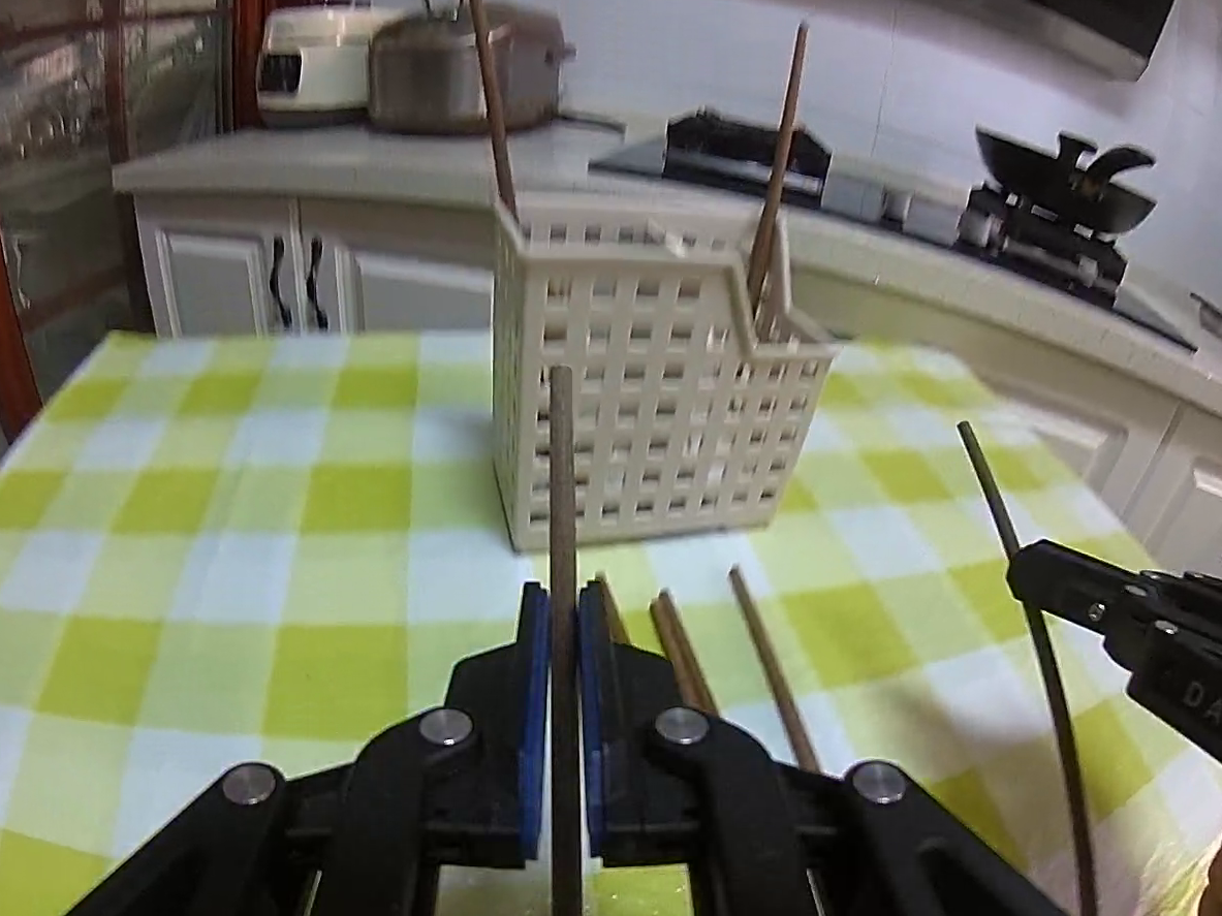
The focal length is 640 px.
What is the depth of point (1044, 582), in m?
0.152
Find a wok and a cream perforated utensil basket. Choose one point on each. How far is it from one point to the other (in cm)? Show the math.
Wok: at (1086, 198), depth ≈ 55.7 cm
Cream perforated utensil basket: at (696, 404), depth ≈ 27.2 cm
Difference in the image plane ≈ 67.1 cm
Depth difference = 55.7 − 27.2 = 28.5 cm
Straight-line distance = √(difference in the image plane² + depth difference²) = √(67.1² + 28.5²) = 72.9 cm
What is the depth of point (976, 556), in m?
0.320
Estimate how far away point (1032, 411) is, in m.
0.569
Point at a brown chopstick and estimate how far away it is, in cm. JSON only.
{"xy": [742, 590], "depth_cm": 28.7}
